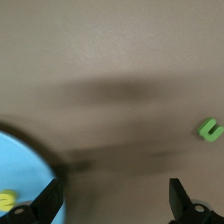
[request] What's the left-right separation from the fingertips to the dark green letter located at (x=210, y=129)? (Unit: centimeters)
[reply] 11.0 cm right
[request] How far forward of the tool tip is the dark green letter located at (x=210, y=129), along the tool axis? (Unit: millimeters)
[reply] 56 mm
